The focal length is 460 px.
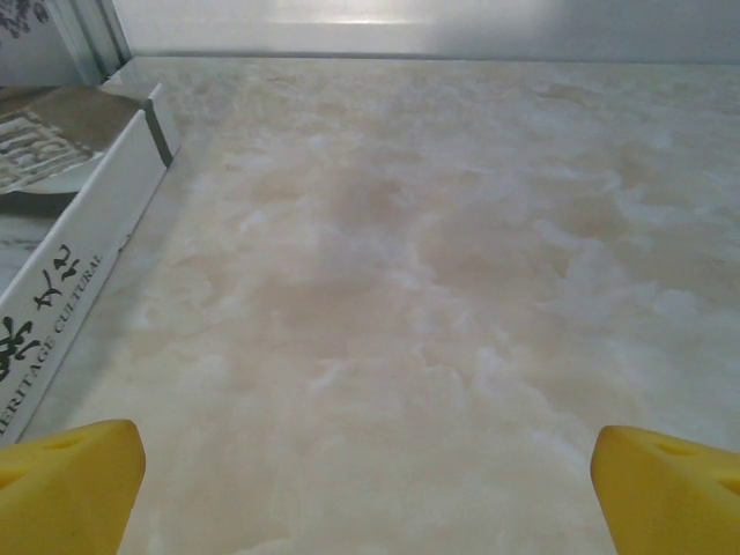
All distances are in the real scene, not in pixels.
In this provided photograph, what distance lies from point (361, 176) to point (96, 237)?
5.59 inches

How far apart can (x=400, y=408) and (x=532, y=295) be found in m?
0.081

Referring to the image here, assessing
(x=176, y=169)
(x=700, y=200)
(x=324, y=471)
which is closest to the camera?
(x=324, y=471)

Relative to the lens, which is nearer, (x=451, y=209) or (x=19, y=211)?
(x=19, y=211)

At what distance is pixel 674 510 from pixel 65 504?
0.097 meters

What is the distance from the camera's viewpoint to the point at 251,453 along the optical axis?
158mm

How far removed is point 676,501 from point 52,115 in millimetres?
311

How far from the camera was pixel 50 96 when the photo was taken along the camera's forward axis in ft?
0.867

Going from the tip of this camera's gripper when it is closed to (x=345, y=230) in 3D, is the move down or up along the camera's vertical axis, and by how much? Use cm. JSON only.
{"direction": "up", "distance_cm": 6.0}

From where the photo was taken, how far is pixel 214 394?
0.174 m

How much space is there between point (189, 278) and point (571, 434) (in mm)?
175

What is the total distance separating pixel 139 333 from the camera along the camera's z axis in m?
0.195

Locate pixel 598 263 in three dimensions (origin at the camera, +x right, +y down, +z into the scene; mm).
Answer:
(112, -9, 214)

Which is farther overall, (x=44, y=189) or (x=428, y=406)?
(x=44, y=189)

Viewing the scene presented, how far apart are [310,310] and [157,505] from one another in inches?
3.62

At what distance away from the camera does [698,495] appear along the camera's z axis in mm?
66

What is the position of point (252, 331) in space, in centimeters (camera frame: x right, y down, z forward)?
(-4.7, 2.1, 19.4)

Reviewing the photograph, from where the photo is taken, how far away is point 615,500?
0.086 m

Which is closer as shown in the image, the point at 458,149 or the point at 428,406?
the point at 428,406

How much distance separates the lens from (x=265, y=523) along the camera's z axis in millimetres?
142

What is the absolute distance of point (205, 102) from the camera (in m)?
0.341

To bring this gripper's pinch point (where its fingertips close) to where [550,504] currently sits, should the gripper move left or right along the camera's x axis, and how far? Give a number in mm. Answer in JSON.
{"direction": "right", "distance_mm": 59}

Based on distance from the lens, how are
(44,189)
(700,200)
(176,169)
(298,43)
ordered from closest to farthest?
(44,189) < (700,200) < (176,169) < (298,43)

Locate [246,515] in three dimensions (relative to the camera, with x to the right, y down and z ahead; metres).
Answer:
(-0.037, 0.075, 0.144)

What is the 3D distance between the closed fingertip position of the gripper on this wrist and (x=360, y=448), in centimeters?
6.8

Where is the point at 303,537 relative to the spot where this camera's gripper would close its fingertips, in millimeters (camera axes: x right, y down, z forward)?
(-19, 45, 45)

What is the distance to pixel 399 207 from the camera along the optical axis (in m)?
0.247
